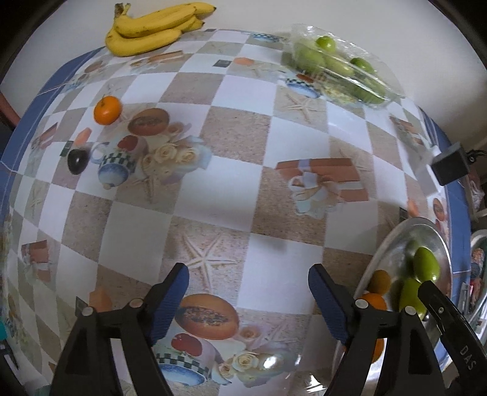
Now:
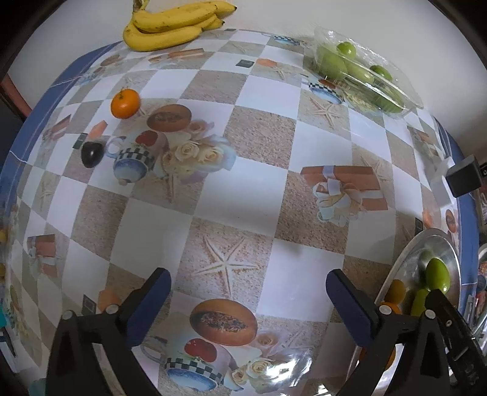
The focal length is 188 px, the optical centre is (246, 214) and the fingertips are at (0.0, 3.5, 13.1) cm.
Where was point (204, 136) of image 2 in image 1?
[181, 138]
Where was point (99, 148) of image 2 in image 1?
[84, 155]
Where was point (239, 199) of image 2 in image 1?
[215, 197]
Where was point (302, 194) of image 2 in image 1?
[277, 189]
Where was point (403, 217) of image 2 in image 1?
[386, 207]
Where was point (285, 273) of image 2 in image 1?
[264, 267]
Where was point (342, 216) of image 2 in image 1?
[320, 208]
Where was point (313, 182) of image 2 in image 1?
[289, 177]
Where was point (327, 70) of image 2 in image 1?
[305, 65]
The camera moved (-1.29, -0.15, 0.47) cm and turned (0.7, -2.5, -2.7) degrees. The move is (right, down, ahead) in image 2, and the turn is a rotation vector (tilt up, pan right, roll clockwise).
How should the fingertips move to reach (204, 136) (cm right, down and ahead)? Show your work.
Match in image 1: (181, 138)
Lens distortion: too large to triangulate
Estimated depth ≈ 16.4 cm
Right of the camera ≈ -4.0 cm
Down from the camera ≈ -7.4 cm
Offset = (right, down, depth) − fingertips = (-4.0, -7.4, 16.4) − (0.0, 3.5, 13.1) = (-4.0, -10.9, 3.3) cm
Between the fingers? no
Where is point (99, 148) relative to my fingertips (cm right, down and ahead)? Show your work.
Match in image 1: (84, 155)
Lens distortion: too large to triangulate
Estimated depth ≈ 14.1 cm
Right of the camera ≈ -15.3 cm
Down from the camera ≈ -6.8 cm
Offset = (right, down, depth) − fingertips = (-15.3, -6.8, 14.1) − (0.0, 3.5, 13.1) = (-15.3, -10.3, 1.0) cm
Between the fingers? no
